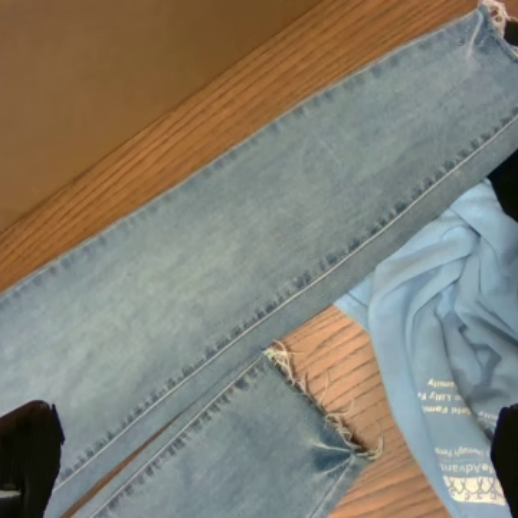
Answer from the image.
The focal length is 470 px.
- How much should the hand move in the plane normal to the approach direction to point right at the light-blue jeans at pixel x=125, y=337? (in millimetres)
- left: 143 mm, down: 179 mm
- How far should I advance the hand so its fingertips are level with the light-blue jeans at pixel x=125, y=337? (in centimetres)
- 29.3 cm
